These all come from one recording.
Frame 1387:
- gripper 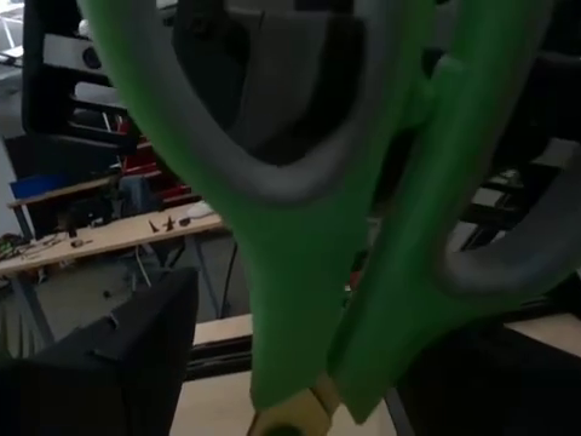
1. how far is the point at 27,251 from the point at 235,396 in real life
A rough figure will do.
254cm
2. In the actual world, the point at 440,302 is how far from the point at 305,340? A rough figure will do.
2cm
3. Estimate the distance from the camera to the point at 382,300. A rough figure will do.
6cm
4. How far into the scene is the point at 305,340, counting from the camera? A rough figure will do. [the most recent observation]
7cm
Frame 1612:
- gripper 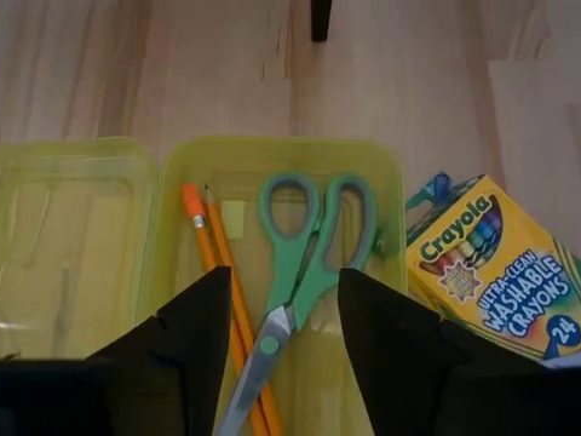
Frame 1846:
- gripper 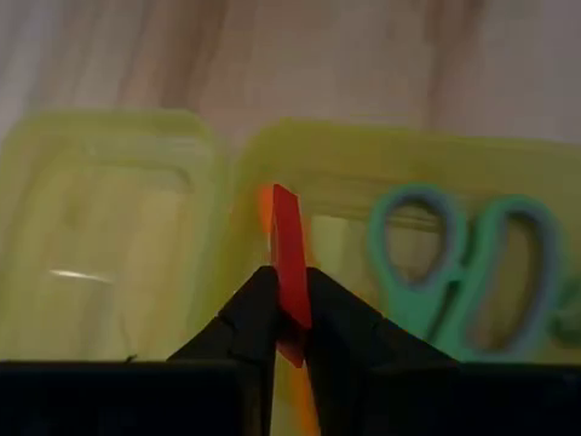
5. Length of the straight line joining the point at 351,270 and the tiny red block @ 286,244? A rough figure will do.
8cm
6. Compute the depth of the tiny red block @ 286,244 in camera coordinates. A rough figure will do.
10cm
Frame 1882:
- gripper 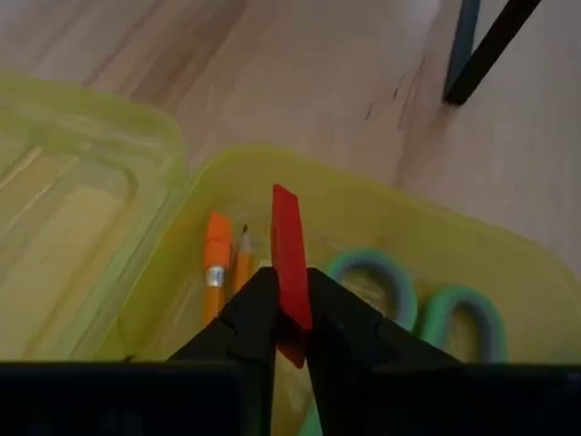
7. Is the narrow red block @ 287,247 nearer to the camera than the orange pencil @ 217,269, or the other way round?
the narrow red block
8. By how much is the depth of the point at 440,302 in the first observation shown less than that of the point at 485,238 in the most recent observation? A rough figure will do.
12cm
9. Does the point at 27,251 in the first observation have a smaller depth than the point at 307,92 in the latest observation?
no
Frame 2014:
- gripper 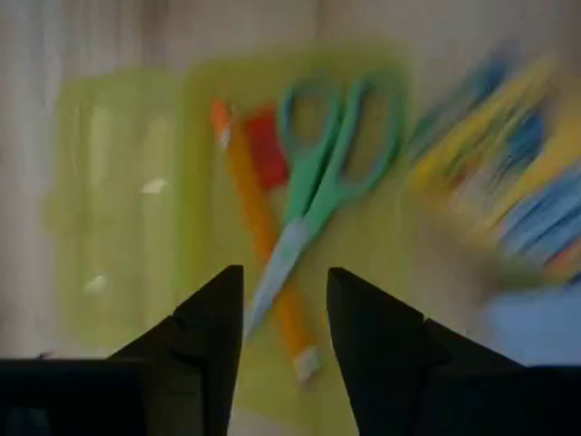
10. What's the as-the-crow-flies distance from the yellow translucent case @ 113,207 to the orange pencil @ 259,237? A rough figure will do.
14cm
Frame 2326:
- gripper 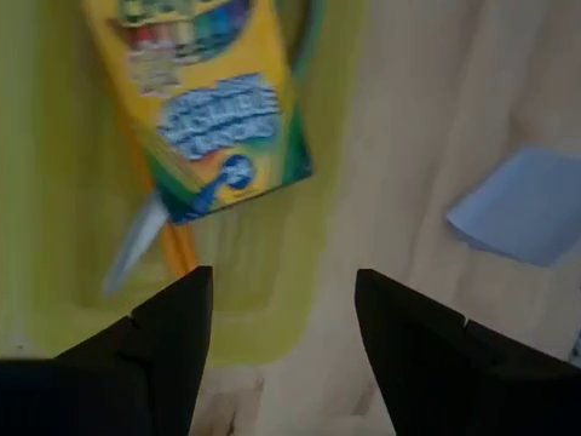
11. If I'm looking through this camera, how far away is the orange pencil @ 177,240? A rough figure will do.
21cm
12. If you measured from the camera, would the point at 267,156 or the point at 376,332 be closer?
the point at 376,332
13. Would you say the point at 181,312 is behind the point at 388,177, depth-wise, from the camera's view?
no
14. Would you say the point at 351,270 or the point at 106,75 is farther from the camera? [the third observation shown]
the point at 106,75
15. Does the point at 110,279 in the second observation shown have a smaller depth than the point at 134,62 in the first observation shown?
no
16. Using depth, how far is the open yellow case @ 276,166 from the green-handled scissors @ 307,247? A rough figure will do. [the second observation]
6cm
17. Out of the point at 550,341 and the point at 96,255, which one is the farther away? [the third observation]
the point at 96,255
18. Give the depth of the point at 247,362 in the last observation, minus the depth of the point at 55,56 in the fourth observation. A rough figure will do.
5cm
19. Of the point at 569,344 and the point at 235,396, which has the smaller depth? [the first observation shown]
the point at 235,396
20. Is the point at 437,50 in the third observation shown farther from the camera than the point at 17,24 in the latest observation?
yes
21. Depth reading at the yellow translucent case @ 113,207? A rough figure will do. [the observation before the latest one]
31cm
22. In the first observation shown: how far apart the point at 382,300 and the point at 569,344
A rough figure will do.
59cm
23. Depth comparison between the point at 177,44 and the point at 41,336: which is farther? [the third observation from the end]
the point at 177,44
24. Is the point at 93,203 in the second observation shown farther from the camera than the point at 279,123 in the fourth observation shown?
yes
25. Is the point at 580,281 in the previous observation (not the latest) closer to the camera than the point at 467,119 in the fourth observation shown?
yes
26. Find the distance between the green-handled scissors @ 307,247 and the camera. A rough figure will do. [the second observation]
24cm
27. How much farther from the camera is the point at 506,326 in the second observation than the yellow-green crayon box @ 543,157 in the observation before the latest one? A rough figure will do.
3cm
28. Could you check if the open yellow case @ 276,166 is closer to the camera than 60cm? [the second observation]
yes
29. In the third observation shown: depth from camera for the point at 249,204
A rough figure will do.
18cm
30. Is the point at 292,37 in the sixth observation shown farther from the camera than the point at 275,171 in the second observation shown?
no
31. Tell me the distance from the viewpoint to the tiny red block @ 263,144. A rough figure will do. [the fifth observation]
25cm
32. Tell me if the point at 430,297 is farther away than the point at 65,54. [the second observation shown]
no
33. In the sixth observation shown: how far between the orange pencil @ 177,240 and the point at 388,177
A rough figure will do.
13cm
